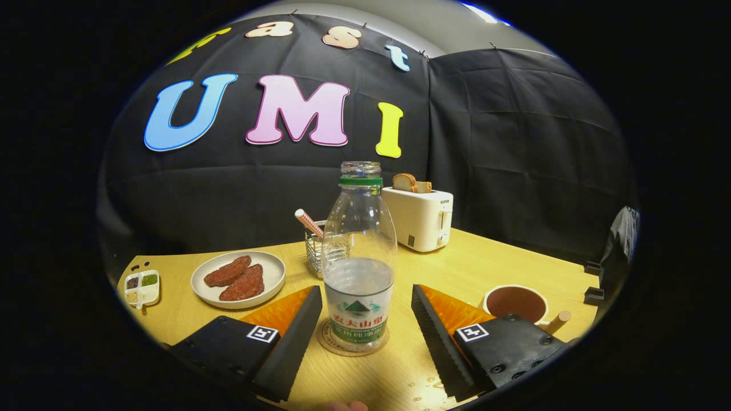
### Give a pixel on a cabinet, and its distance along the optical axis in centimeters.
I can't find the cabinet in this picture.

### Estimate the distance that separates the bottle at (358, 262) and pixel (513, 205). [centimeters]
approx 96.4 centimeters

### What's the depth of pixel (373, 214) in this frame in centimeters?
Around 13.2 centimeters.

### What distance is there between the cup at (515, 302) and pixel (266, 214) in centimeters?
Around 58.3 centimeters.

